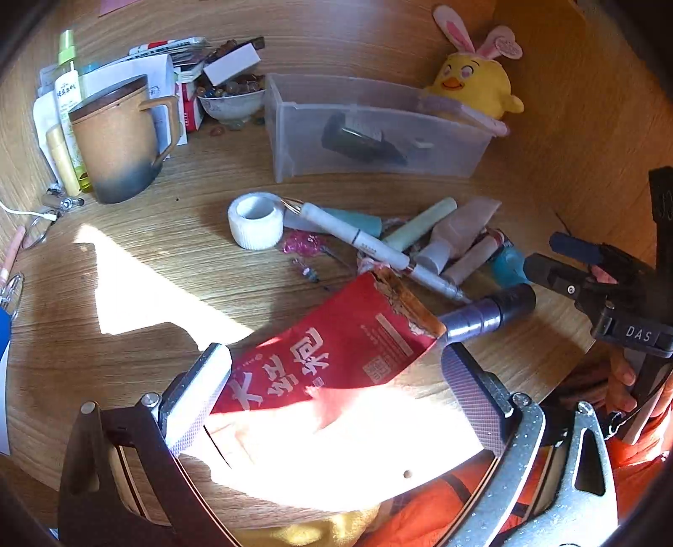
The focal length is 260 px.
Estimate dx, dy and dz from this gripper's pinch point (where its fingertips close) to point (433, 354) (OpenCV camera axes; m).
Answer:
(0.059, 0.016, 0.014)

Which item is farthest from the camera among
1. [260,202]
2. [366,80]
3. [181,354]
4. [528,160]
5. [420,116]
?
[528,160]

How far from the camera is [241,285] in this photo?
0.157 metres

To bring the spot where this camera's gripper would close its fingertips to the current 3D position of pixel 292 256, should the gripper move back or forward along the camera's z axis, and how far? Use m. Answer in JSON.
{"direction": "forward", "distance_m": 0.046}

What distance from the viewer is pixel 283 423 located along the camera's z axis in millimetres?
112

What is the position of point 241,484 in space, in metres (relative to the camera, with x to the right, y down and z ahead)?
(-0.046, 0.103, 0.088)

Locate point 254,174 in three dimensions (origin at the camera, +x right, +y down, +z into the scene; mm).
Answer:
(-80, -95, 233)

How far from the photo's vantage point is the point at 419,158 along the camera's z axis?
9.99 inches

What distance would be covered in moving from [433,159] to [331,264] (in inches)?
7.34

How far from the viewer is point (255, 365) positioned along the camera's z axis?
122mm

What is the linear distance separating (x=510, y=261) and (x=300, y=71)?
0.407 meters

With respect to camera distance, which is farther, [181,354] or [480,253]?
[480,253]

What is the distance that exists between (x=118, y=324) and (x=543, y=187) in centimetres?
56.3

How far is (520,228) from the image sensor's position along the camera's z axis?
24.9 centimetres

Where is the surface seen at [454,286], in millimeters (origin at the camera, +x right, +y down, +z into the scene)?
(80, 10, 162)

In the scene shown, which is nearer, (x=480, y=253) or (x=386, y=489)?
(x=386, y=489)

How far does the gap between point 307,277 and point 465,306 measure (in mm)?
104

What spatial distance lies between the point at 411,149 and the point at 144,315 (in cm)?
27.9

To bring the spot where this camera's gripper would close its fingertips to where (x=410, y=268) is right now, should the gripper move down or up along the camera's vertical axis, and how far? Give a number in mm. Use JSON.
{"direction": "up", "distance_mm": 37}

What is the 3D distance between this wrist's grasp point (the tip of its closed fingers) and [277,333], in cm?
3.5

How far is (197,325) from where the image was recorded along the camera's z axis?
0.445 feet

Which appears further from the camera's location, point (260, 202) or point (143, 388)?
point (260, 202)

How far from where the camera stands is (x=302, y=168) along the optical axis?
228 mm

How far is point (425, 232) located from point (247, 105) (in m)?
0.278

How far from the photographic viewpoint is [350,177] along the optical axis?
247mm

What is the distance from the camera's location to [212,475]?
0.286ft

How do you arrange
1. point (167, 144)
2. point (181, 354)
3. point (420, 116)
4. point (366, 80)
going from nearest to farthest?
point (181, 354) → point (420, 116) → point (167, 144) → point (366, 80)
